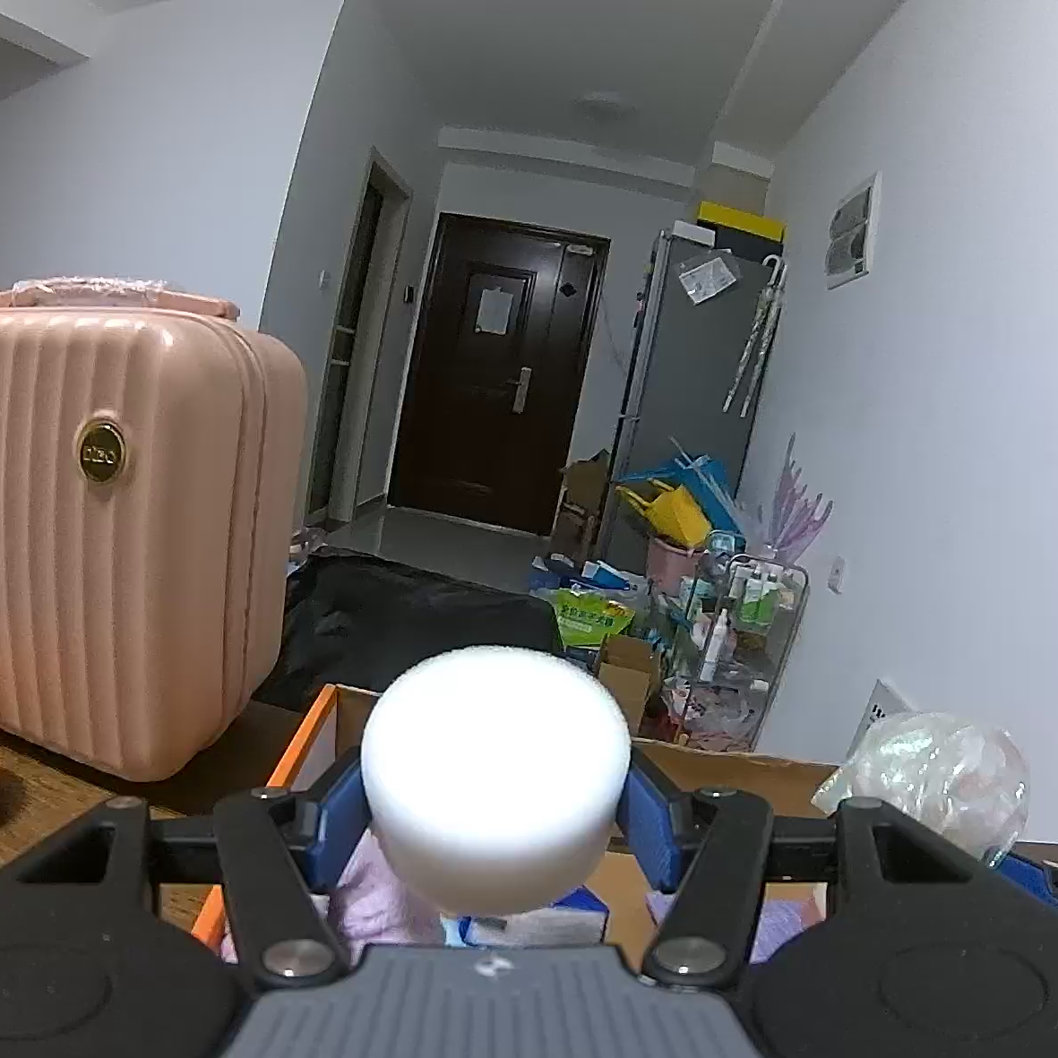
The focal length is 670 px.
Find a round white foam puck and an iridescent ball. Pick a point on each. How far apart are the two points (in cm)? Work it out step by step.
Round white foam puck: pixel (496, 771), depth ≈ 12.5 cm
Iridescent ball: pixel (940, 776), depth ≈ 13.6 cm
Difference in the image plane ≈ 11.1 cm
Depth difference = 13.6 − 12.5 = 1.1 cm
Total distance = √(difference in the image plane² + depth difference²) = √(11.1² + 1.1²) = 11.2 cm
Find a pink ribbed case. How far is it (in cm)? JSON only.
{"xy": [62, 547], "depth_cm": 25.9}
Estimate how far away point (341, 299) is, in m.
3.18
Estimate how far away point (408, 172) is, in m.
3.38
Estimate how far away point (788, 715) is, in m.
1.72
